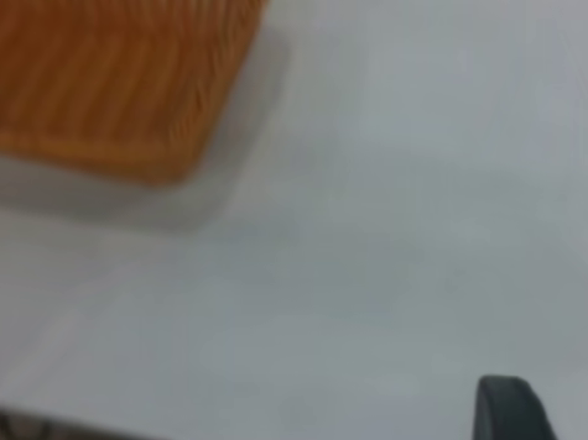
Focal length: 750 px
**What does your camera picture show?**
It shows a blurry view of a mostly bare, pale surface with part of a brown basket-like container at one corner and a dark gripper-like part at another.

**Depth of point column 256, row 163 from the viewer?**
Depth: 527 mm.

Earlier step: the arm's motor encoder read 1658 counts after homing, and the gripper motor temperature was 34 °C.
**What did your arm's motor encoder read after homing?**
1658 counts

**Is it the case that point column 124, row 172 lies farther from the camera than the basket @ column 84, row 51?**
Nope

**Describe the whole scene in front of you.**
A pale, greyish-white surface fills most of the view, with a brown, ribbed basket or tray partly visible at the upper left. A dark object, probably part of the gripper, pokes in at the lower right corner. The picture is blurry, and the rest of the surface looks empty.

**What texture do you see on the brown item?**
It has a ribbed, woven-looking texture.

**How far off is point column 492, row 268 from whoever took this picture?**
Somewhere near 472 mm.

